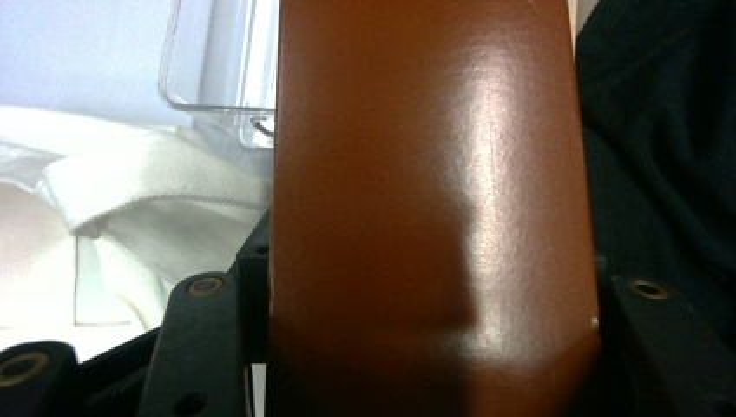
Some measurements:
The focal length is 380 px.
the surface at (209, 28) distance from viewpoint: 24.4 centimetres
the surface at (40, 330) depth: 22.0 centimetres
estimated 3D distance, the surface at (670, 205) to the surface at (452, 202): 29.0 centimetres
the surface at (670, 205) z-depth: 27.3 centimetres
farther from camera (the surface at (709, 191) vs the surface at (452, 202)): The surface at (709, 191)
